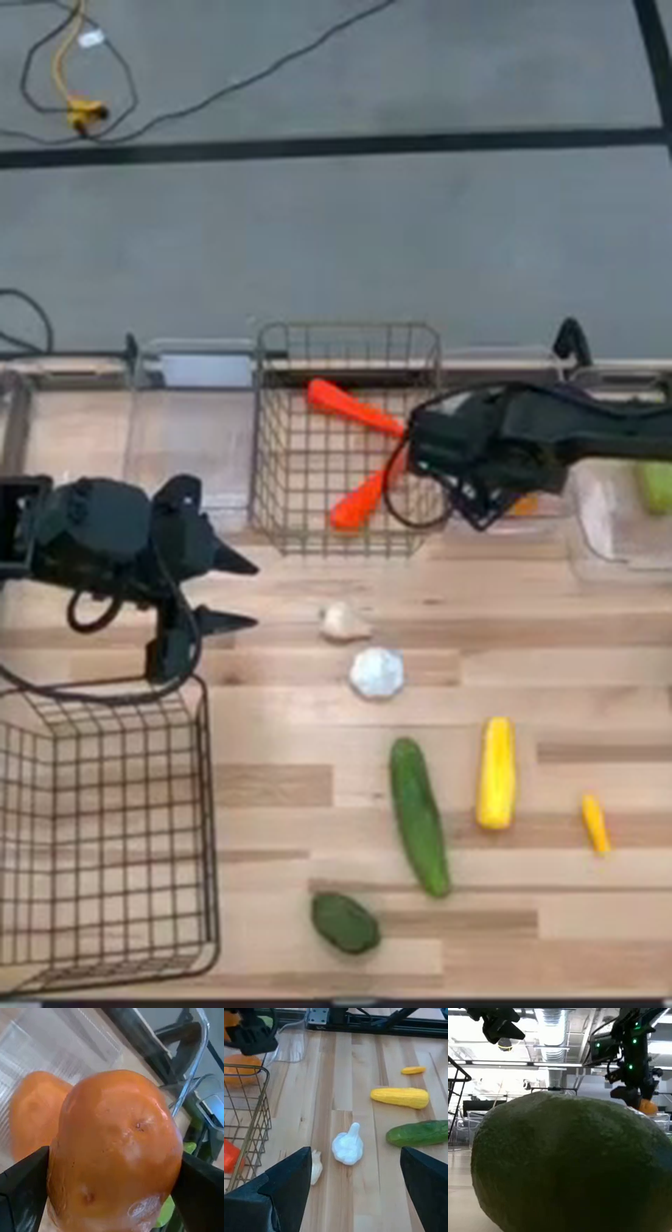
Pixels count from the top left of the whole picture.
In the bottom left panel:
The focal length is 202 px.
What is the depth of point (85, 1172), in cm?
7.7
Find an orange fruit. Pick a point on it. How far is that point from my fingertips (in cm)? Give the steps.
Where the fingertips would meet: pixel (107, 1155), depth ~ 10.9 cm
Orange fruit: pixel (116, 1150), depth ~ 7.5 cm
Ahead = object depth - fingertip depth = 7.5 - 10.9 = -3.4 cm
Right of the fingertips ~ 0.0 cm
Down from the fingertips ~ -0.8 cm
Straight-line distance = sqrt(ahead**2 + right**2 + down**2) = sqrt((-3.4)**2 + 0.0**2 + (-0.8)**2) = 3.5 cm
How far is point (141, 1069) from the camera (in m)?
0.282
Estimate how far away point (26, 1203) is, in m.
0.074
